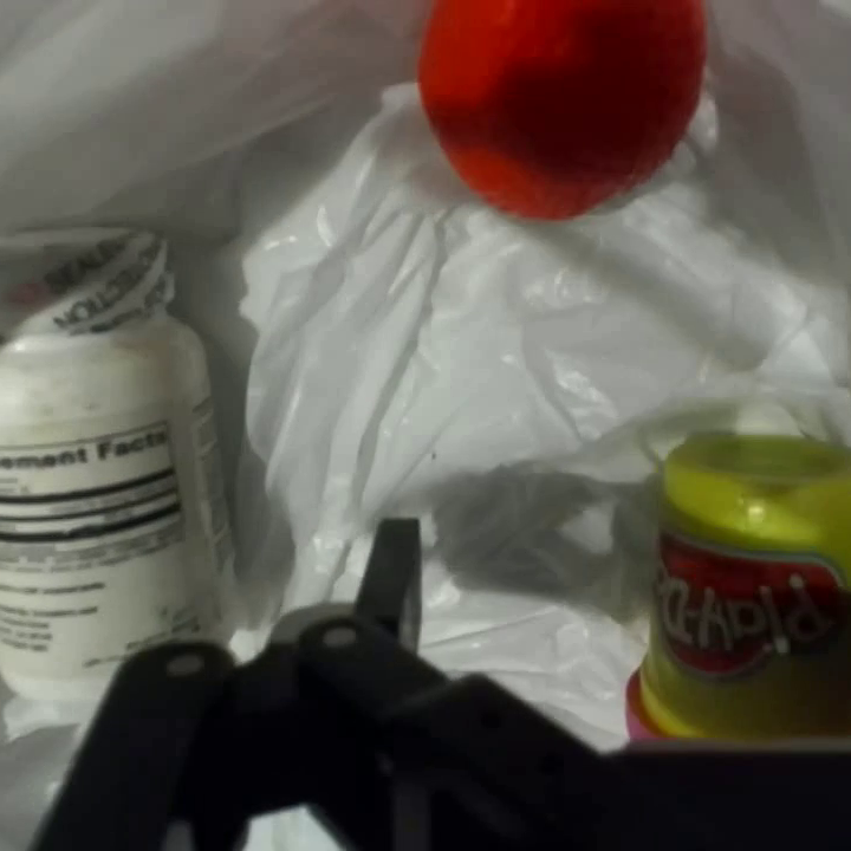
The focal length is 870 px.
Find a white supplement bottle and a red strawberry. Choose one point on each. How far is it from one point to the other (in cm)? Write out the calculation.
White supplement bottle: at (70, 382), depth ≈ 14.1 cm
Red strawberry: at (559, 78), depth ≈ 12.0 cm
Offset in the image plane ≈ 8.8 cm
Depth offset = 14.1 − 12.0 = 2.1 cm
Total distance = √(offset in the image plane² + depth offset²) = √(8.8² + 2.1²) = 9.0 cm
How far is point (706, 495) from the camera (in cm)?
14.5
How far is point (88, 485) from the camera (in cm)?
14.4
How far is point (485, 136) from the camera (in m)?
0.128
